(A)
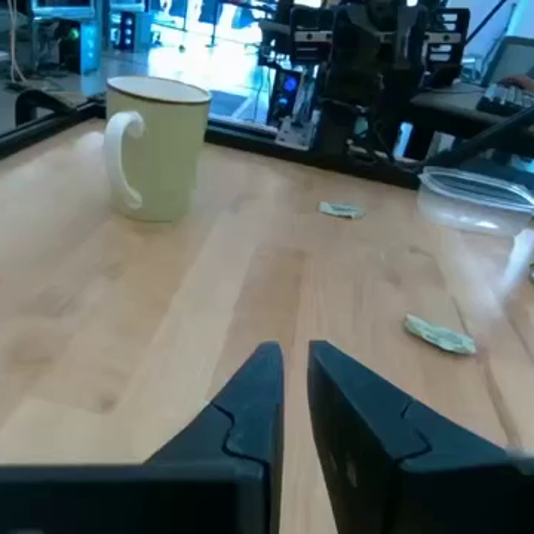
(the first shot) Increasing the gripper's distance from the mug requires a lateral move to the right.
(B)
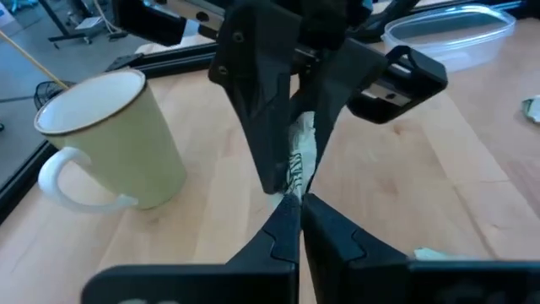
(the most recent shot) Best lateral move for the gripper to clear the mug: right.
